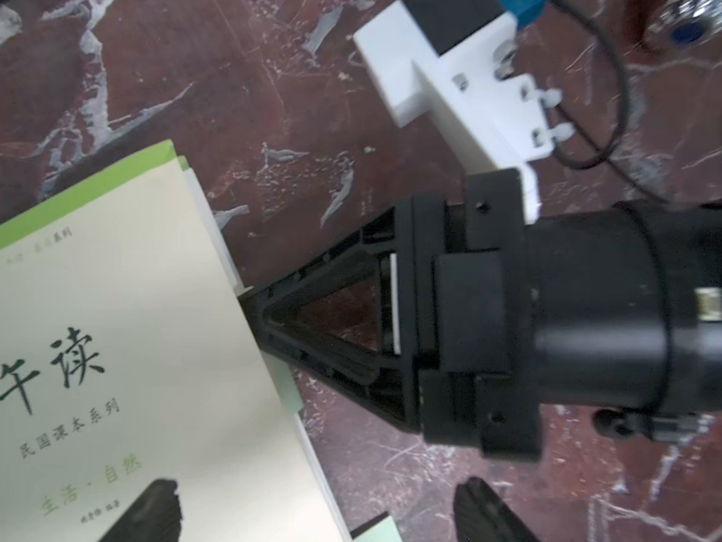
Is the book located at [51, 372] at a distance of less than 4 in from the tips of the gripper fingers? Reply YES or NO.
NO.
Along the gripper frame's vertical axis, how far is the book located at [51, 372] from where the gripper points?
0.8 in down.
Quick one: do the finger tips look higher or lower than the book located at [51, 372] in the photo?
Lower.
